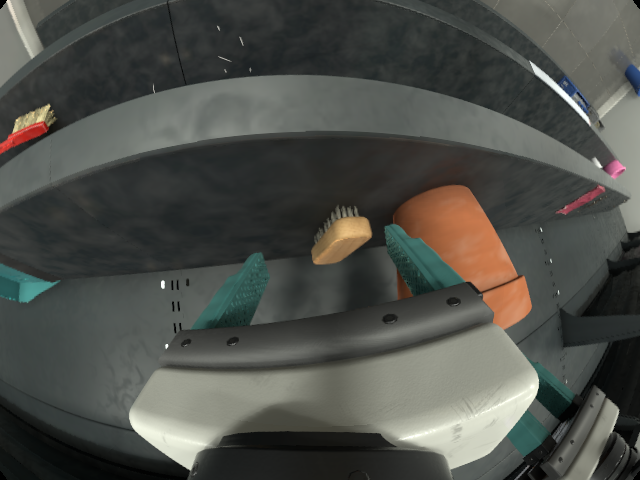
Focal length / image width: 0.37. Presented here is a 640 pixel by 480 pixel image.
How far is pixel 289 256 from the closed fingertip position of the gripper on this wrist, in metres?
0.173

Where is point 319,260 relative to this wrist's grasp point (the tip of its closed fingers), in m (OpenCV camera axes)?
(-0.004, 0.012, 0.077)

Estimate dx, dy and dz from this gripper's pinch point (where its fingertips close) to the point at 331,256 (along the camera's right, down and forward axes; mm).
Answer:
(8, 7, 68)

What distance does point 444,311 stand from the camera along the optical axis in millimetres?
60

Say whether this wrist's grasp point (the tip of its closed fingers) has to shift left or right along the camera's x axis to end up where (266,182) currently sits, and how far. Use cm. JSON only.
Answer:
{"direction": "left", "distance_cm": 4.2}

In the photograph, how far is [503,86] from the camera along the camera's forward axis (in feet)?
1.422

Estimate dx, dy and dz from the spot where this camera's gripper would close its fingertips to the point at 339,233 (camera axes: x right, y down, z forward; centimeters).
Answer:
(1.3, -1.6, 1.9)

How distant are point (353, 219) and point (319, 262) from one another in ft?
0.271

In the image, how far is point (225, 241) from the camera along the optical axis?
251 millimetres

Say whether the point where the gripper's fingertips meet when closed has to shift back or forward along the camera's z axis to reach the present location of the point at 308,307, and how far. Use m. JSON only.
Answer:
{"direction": "forward", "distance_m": 0.154}

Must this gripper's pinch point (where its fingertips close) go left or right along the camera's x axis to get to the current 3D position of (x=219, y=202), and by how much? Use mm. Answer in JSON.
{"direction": "left", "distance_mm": 83}

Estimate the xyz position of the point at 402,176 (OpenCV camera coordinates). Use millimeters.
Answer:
(68, -52, 183)

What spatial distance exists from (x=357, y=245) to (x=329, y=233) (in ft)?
0.103

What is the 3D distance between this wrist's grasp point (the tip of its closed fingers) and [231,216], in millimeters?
89

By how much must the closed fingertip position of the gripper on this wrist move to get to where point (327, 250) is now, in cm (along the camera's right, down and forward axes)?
(0.3, 0.0, 4.7)

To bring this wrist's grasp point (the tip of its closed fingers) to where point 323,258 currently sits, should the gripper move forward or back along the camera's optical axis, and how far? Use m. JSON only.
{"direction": "forward", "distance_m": 0.070}

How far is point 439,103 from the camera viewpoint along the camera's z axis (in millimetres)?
135

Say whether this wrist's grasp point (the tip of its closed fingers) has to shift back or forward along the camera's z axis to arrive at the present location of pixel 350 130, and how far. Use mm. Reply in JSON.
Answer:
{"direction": "back", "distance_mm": 59}

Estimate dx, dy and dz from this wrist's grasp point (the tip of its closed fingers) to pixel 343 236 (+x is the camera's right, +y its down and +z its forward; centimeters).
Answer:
(1.6, -1.3, 1.7)

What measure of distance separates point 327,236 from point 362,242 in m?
0.034
